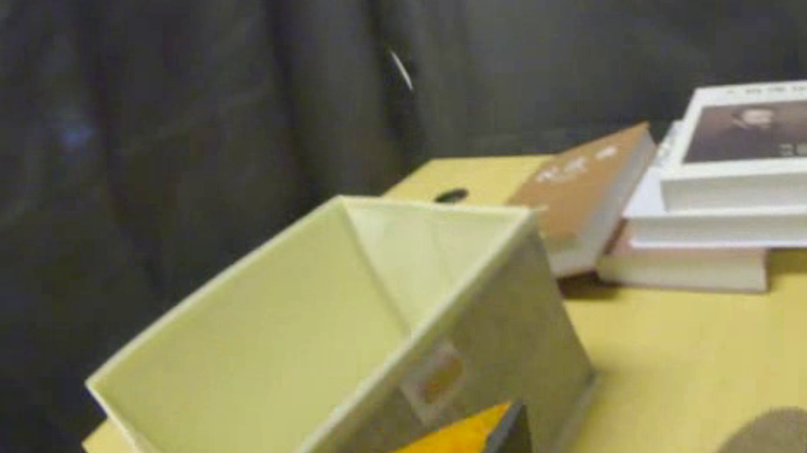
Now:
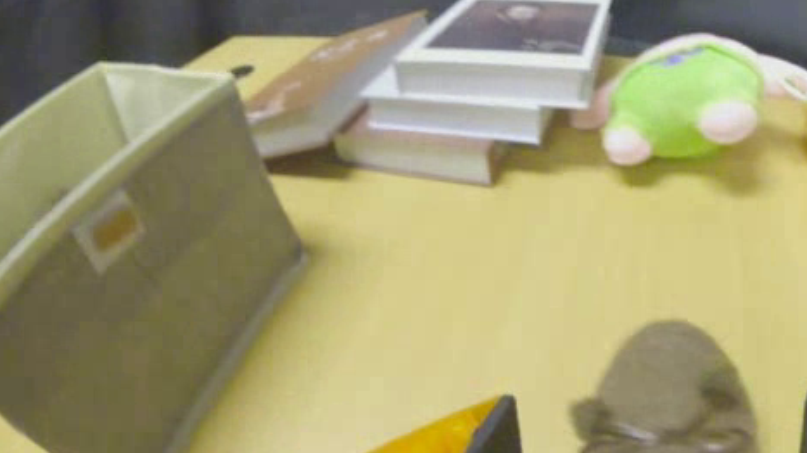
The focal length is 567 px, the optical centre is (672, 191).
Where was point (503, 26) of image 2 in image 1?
[746, 133]
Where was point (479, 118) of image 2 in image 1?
[749, 227]
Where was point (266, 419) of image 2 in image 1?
out of view
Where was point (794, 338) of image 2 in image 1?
out of view
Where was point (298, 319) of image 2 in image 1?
[593, 442]
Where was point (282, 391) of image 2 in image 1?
out of view
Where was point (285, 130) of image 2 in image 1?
[545, 251]
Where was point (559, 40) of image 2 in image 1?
out of view
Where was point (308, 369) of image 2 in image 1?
out of view
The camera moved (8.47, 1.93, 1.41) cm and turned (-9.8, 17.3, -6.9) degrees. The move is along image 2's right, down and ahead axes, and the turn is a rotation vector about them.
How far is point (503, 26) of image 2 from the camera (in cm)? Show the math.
Same point in image 1: (746, 133)
Lens distortion: too large to triangulate
Estimated depth: about 50.2 cm
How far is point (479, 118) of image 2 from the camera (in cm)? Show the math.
Same point in image 1: (749, 227)
Lens distortion: too large to triangulate
Estimated depth: about 44.5 cm
